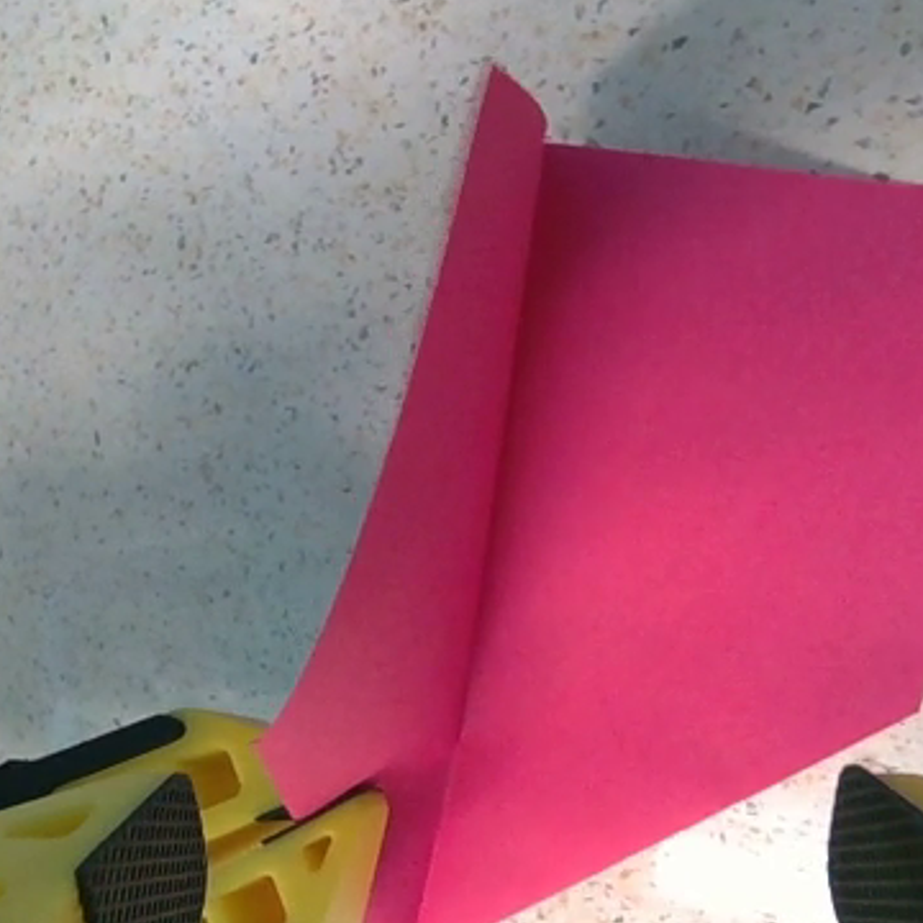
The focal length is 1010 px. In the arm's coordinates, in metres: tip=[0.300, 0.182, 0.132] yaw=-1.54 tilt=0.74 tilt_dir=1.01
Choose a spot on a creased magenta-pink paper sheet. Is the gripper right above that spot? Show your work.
Creased magenta-pink paper sheet: at (649, 570)
Going straight down, the gripper lands at: (910, 592)
Offset right in the image ≈ -0.054 m
Offset up in the image ≈ 0.000 m
Image right, in the arm's axes = (cos(yaw), sin(yaw)) = (cos(-1.54), sin(-1.54)) = (0.031, -1.000)
Image up, in the arm's axes = (-sin(yaw), cos(yaw)) = (1.000, 0.031)
Move = offset right · image right + offset up · image up = -0.054 · (0.031, -1.000) + 0.000 · (1.000, 0.031) = (-0.002, 0.054) m
New position = tip + move = (0.300, 0.182) + (-0.002, 0.054) = (0.298, 0.236) m
Length of the move = √((-0.002)² + 0.054²) = 0.054 m
Lined up (within 0.02 m)? 0.054 ≥ 0.02, so no
